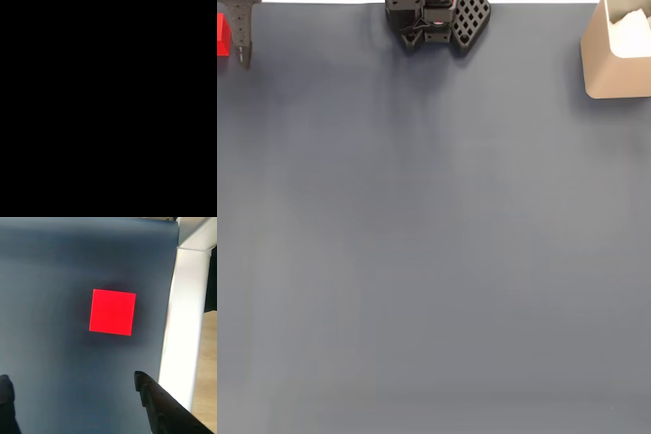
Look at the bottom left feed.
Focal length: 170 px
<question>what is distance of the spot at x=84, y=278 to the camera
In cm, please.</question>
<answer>The spot at x=84, y=278 is at a depth of 17.1 centimetres.</answer>
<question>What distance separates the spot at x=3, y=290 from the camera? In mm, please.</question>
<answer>The spot at x=3, y=290 appears at a camera distance of 170 millimetres.</answer>
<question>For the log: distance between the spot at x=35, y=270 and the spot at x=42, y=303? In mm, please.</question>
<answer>As the crow flies, the spot at x=35, y=270 to the spot at x=42, y=303 is 36 millimetres.</answer>
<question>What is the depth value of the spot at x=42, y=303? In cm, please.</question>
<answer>The depth of the spot at x=42, y=303 is 17.3 centimetres.</answer>
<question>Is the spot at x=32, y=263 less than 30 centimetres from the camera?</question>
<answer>yes</answer>
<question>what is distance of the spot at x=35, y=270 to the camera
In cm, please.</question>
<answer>The depth of the spot at x=35, y=270 is 16.8 centimetres.</answer>
